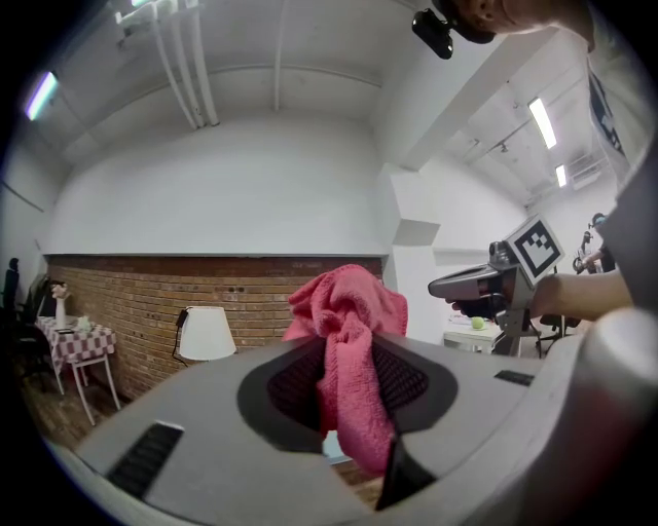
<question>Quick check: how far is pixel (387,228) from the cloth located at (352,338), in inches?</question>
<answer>44.1</answer>
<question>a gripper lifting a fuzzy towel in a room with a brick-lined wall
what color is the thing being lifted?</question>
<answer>pink</answer>
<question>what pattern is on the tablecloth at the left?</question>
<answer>a checkered pattern</answer>
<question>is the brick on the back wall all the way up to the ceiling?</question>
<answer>no, just the lower part</answer>
